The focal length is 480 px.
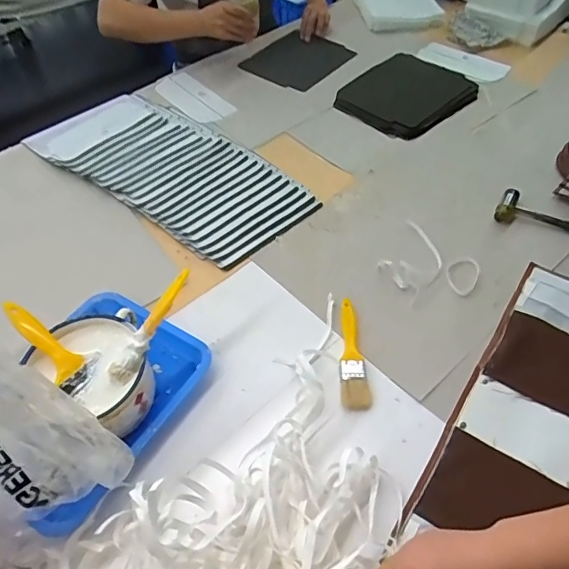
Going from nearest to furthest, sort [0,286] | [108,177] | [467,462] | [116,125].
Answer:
1. [467,462]
2. [0,286]
3. [108,177]
4. [116,125]

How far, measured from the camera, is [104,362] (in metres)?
0.59

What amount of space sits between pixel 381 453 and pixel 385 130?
2.352 ft

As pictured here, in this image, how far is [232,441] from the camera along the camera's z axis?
0.60 meters

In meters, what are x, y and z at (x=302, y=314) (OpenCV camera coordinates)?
(0.028, 0.046, 0.732)

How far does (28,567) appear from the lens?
51.3 cm

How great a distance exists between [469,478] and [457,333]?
0.652 feet

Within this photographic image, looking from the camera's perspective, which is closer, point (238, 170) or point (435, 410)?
point (435, 410)

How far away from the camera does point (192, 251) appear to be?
2.689 ft

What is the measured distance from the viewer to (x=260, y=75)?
1262 mm

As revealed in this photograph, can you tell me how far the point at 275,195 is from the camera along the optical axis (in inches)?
36.03

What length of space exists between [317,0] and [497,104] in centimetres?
62.4

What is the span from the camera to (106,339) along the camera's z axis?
2.001ft

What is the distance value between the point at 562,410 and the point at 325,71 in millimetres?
1053

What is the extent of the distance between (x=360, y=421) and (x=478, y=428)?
14.5cm

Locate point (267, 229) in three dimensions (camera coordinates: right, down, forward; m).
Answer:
(-0.030, -0.098, 0.855)

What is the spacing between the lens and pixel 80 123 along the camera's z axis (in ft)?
3.48

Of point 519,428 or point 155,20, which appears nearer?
point 519,428

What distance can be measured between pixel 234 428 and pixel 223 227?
0.39 metres

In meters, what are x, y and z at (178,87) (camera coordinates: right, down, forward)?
(-0.259, -0.483, 1.174)

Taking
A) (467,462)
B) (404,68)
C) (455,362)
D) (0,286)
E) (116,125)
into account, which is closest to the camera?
(467,462)

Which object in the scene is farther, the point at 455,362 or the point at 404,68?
the point at 404,68

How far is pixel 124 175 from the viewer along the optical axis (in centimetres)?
94.6
